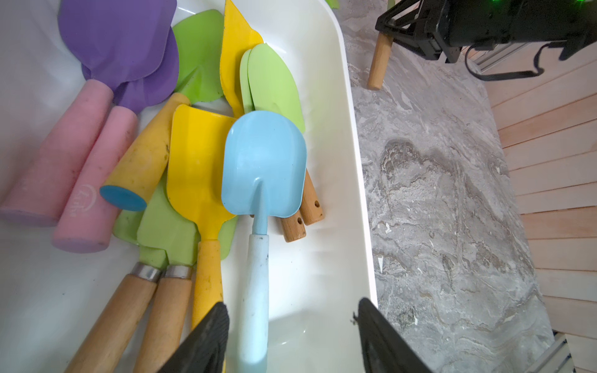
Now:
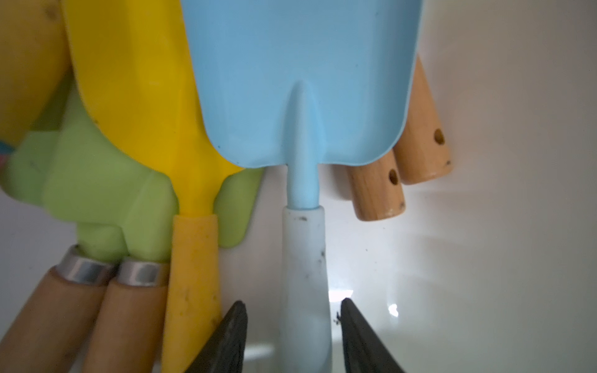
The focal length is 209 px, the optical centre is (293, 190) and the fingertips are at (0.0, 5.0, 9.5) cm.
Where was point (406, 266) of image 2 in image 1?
[310, 268]
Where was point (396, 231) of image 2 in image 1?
[305, 251]
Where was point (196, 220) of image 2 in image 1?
[212, 242]
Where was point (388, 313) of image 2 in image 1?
[304, 297]
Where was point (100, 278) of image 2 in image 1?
[155, 277]
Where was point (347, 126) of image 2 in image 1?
[279, 199]
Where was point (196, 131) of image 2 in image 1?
[211, 200]
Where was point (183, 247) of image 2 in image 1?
[206, 255]
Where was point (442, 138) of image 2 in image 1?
[318, 204]
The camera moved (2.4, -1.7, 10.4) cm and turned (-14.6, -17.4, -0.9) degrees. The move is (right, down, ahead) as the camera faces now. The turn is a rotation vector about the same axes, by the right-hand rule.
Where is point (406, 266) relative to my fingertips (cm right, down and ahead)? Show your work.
In image 1: (310, 268)
Lens distortion: small, but non-square pixels can throw off triangulation
Depth ≈ 11.4 cm
Right of the camera ≈ 6.2 cm
Down from the camera ≈ 3.9 cm
Offset = (right, down, depth) − fingertips = (6.2, 3.9, 11.4) − (0.0, 5.0, 9.5) = (6.2, -1.1, 1.9) cm
Between the fingers? no
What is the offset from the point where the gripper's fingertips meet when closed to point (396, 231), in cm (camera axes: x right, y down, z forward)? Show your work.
In image 1: (305, 251)
Lens distortion: small, but non-square pixels can throw off triangulation
Depth ≈ 11.5 cm
Right of the camera ≈ 5.7 cm
Down from the camera ≈ 2.1 cm
Offset = (right, down, depth) − fingertips = (5.7, 2.1, 11.5) − (0.0, 5.0, 9.5) = (5.7, -2.9, 2.0) cm
Between the fingers? no
